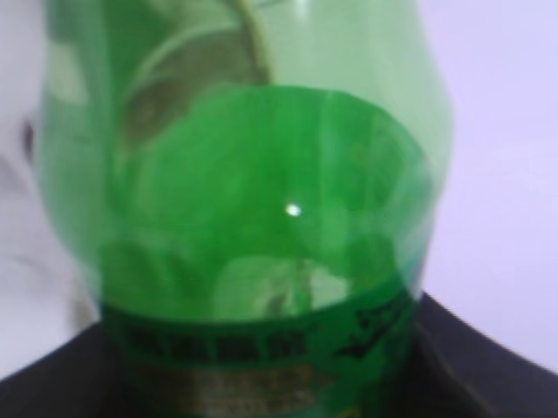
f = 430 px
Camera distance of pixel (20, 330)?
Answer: Approx. 23.1 cm
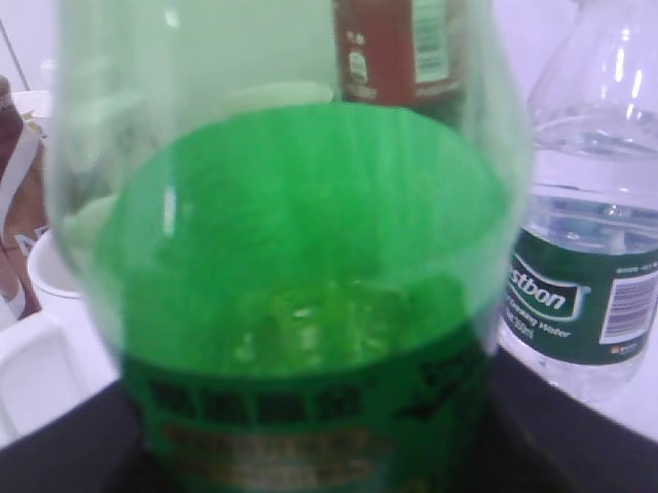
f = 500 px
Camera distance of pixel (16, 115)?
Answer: Approx. 20.1 cm
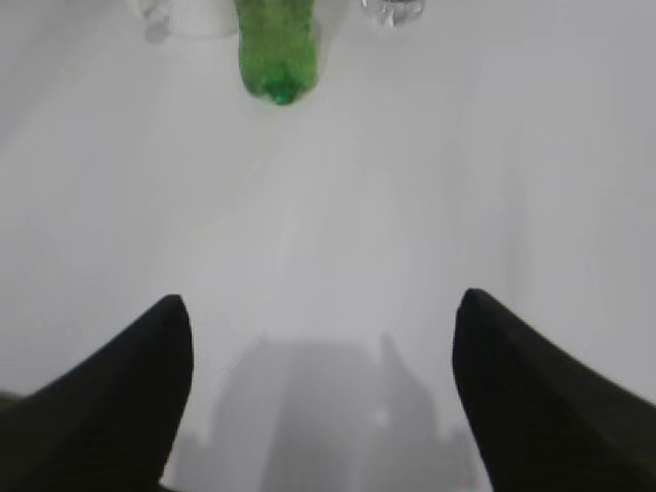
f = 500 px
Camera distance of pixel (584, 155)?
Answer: Approx. 35.3 cm
